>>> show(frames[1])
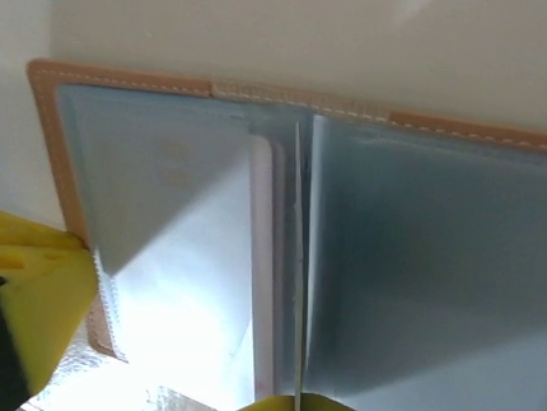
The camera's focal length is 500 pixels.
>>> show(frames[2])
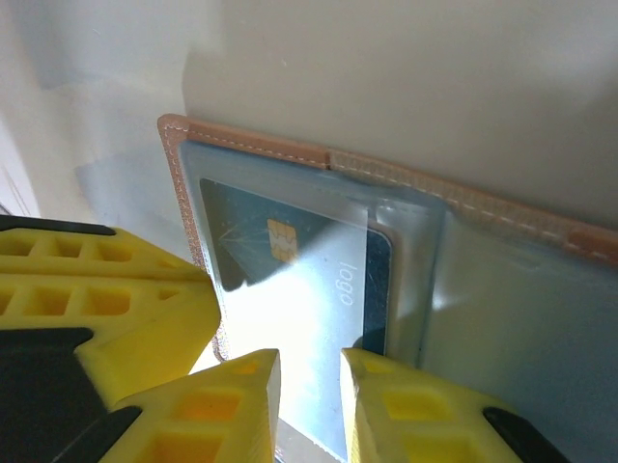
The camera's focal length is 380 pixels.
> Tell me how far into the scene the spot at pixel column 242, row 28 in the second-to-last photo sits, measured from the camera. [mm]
112 mm
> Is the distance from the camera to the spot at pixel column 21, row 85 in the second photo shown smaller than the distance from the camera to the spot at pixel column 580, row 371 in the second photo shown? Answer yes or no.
No
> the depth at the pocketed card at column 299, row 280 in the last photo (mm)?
94 mm
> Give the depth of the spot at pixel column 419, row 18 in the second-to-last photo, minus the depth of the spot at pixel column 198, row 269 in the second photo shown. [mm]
-22 mm
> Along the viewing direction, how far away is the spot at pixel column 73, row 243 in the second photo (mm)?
110 mm
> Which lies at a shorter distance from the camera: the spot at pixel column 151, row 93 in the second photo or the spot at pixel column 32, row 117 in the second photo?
The spot at pixel column 151, row 93 in the second photo
